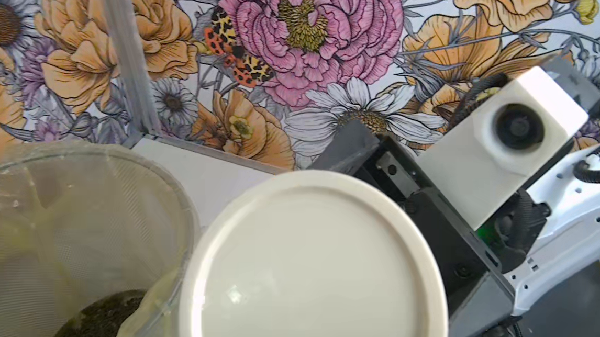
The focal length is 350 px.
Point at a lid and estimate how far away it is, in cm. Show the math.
Pixel: (312, 306)
Endpoints: (181, 334), (446, 310)
Apparent span = sqrt((446 - 181)^2 + (334 - 310)^2) = 266 px
Real span ≈ 7.2 cm
Distance from the camera = focal length * real span / apparent span = 350 * 7.2 / 266 = 9.5 cm
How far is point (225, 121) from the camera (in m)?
0.84
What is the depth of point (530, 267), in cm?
45.3
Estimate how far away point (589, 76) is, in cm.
59.5
